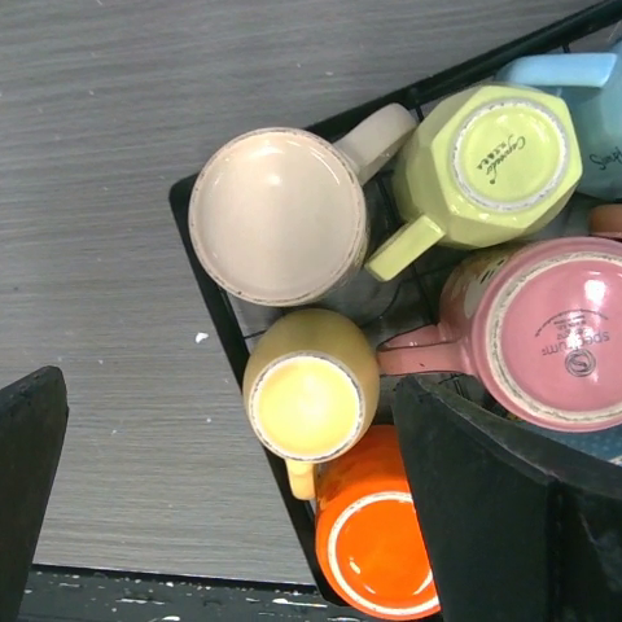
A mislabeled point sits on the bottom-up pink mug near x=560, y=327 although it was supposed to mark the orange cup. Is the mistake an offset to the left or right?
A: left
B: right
B
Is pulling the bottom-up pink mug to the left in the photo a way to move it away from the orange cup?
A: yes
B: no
B
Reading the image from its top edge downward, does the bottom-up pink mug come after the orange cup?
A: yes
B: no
B
